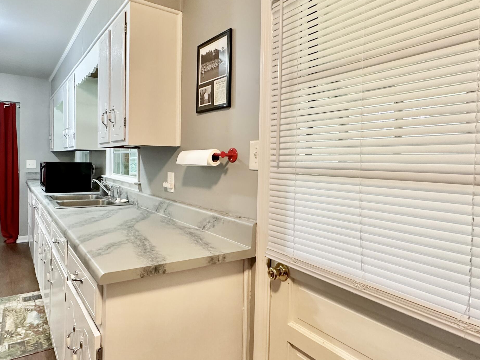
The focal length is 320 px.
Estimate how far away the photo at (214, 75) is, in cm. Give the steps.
Endpoints: (216, 35), (214, 110)
True span ≈ 36.5 cm
Span in the image = √((216 - 214)² + (110 - 35)²) = 75 px
Distance = focal length × true span / span in the image = 320 × 36.5 / 75 = 155.7 cm
